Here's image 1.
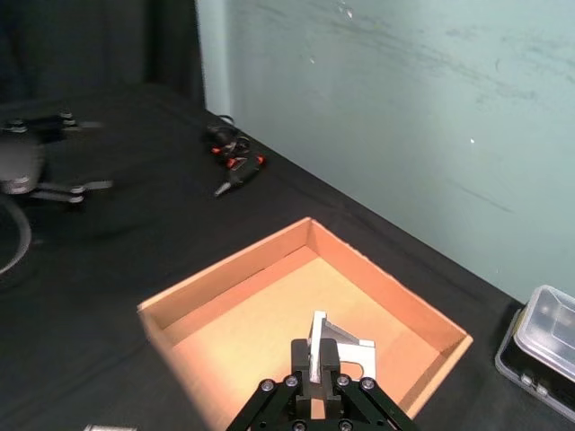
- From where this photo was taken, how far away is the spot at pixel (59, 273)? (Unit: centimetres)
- Approx. 35.6 centimetres.
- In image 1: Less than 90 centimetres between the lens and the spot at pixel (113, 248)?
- Yes.
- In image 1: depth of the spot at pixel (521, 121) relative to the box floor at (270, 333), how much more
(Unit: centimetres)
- Approx. 23.2 centimetres.
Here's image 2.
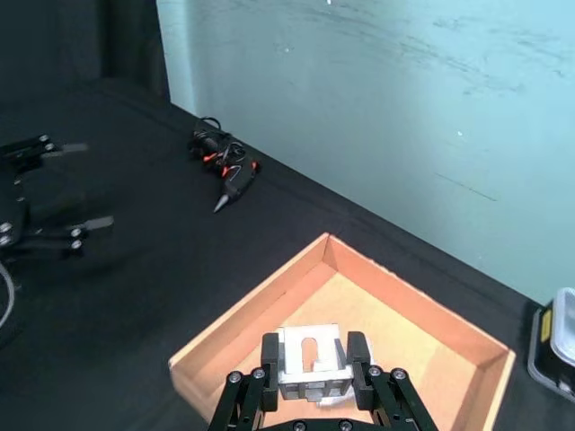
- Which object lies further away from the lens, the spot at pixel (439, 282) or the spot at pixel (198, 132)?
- The spot at pixel (198, 132).
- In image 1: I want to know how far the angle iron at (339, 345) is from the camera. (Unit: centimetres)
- Approx. 15.5 centimetres.
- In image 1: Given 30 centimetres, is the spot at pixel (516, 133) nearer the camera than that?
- No.
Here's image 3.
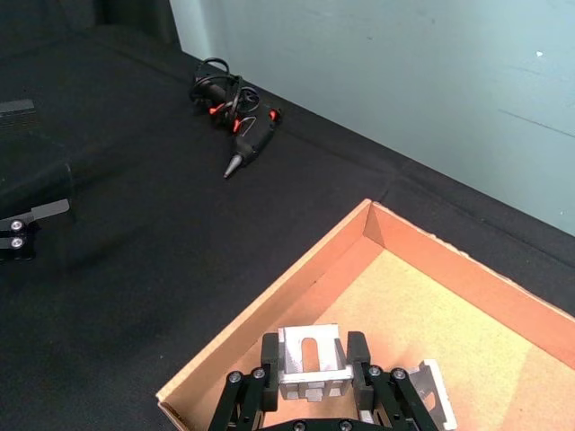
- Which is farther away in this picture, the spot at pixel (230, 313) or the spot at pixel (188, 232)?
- The spot at pixel (188, 232).
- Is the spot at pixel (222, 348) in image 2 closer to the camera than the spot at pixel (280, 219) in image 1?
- Yes.
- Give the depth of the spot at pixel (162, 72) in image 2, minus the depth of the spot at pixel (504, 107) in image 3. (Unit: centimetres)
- 36.6 centimetres.
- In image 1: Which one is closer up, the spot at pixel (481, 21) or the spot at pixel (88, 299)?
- The spot at pixel (88, 299).
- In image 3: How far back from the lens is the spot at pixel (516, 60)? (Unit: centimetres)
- Approx. 50.1 centimetres.
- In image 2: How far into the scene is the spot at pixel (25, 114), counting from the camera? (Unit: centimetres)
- Approx. 55.7 centimetres.
